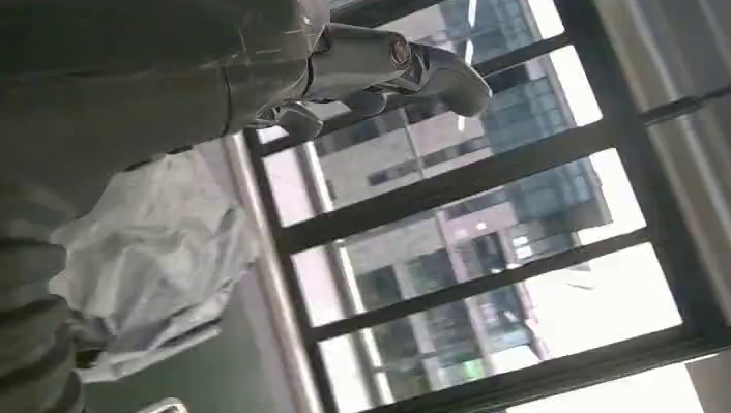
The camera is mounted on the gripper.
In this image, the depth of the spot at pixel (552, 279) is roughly 229 cm.
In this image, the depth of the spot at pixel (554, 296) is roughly 229 cm.
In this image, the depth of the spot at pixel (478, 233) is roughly 234 cm.
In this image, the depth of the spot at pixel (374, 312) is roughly 244 cm.
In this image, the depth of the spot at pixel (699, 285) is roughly 208 cm.
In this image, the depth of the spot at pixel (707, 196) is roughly 206 cm.
